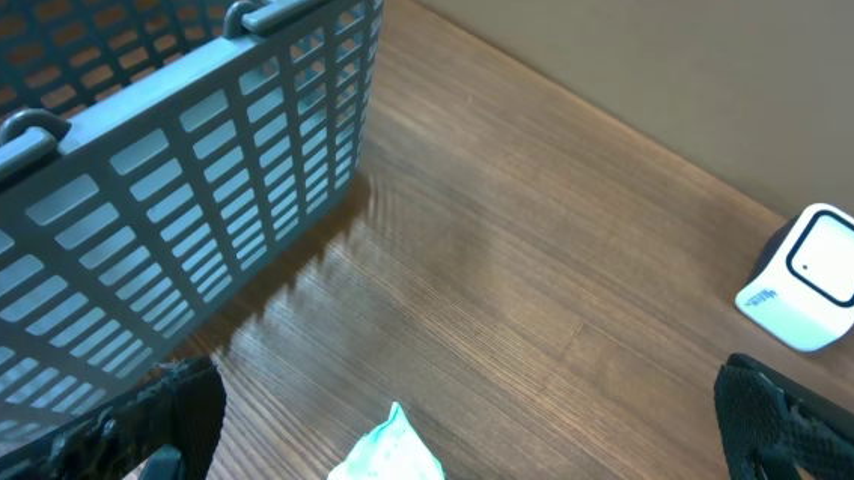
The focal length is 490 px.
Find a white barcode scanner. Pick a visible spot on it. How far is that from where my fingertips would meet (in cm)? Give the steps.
Where the fingertips would meet: at (470, 382), depth ≈ 9.5 cm
White barcode scanner: at (824, 259), depth ≈ 47.5 cm
Ahead = object depth - fingertip depth = 47.5 - 9.5 = 38.0 cm
Right of the fingertips ≈ 34.4 cm
Down from the fingertips ≈ 1.5 cm
Straight-line distance = sqrt(ahead^2 + right^2 + down^2) = sqrt(38.0^2 + 34.4^2 + 1.5^2) = 51.3 cm
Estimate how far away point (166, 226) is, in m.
0.271
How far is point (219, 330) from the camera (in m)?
0.412
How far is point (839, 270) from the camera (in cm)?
47.1
